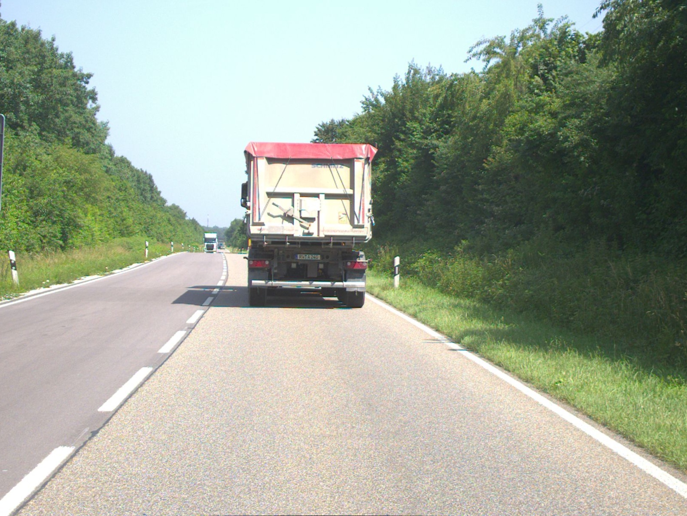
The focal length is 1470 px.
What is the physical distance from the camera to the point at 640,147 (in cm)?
3022

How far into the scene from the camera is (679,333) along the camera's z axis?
17.8 meters

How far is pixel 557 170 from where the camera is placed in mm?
40576

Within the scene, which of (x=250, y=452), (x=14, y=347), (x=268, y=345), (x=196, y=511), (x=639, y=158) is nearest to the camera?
(x=196, y=511)

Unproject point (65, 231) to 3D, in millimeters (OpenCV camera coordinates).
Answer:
(-13396, -1262, 70759)

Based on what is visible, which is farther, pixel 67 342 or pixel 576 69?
pixel 576 69

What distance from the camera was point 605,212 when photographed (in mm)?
34721

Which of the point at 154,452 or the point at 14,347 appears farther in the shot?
the point at 14,347

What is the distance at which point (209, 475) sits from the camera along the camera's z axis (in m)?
9.26

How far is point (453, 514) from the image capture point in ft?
26.7

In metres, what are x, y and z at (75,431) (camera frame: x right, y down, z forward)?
(-2.05, 1.32, 11.21)

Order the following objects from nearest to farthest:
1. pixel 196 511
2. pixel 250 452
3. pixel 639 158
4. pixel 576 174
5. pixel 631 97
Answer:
pixel 196 511
pixel 250 452
pixel 631 97
pixel 639 158
pixel 576 174

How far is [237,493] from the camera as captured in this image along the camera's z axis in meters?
8.66

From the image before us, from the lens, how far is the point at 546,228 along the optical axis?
39.5m

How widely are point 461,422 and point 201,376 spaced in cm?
424

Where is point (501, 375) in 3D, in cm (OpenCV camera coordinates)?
(174, 129, 1629)

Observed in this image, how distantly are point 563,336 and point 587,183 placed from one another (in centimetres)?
1584

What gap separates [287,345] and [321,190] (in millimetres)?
9551

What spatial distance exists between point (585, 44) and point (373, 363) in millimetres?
23597

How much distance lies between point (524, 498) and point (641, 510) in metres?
0.71

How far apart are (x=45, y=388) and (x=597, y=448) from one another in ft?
19.1

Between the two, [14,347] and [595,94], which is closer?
[14,347]

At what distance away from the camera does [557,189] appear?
40845 millimetres
